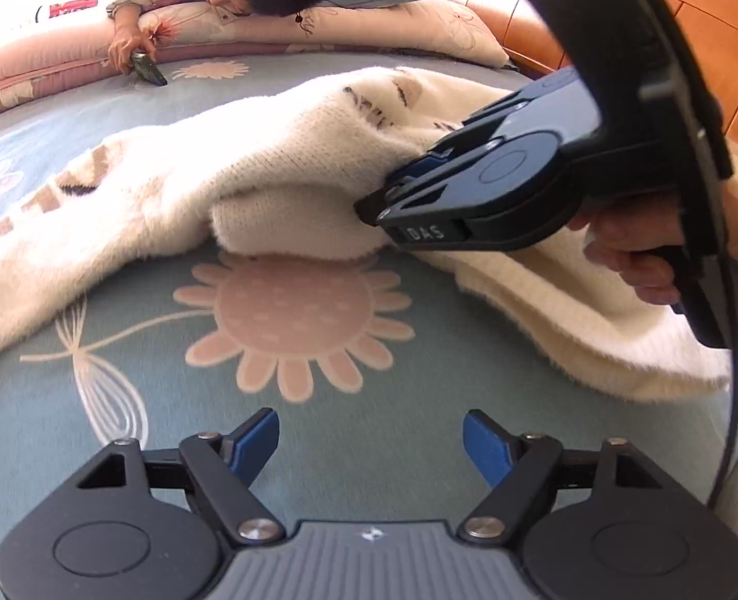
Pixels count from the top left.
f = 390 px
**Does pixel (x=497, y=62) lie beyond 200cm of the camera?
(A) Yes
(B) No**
(B)

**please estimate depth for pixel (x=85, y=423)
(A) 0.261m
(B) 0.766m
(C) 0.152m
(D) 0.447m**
(C)

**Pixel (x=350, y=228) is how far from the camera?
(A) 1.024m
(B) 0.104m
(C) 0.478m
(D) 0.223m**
(D)

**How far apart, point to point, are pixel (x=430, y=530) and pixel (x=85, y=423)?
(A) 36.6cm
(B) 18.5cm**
(B)

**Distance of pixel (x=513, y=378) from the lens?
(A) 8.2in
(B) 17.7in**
(A)

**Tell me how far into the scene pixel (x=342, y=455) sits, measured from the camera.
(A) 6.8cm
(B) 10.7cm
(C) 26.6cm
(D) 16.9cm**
(D)

